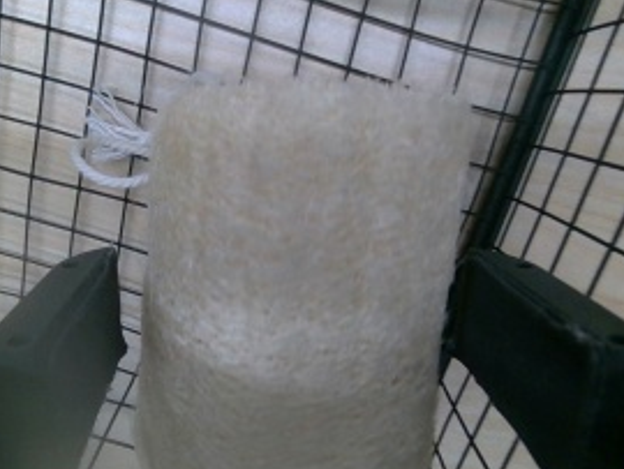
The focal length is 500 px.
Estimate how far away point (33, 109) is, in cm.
13.5
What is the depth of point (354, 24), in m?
0.121
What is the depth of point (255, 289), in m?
0.068
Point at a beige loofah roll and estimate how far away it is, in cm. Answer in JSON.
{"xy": [308, 169], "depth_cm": 6.5}
